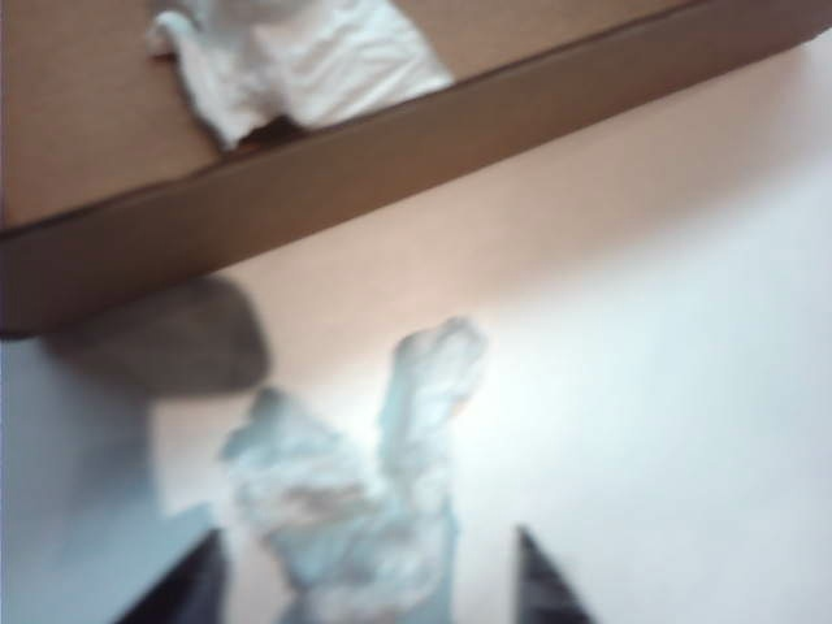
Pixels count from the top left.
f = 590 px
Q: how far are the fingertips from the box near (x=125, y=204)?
6.3 cm
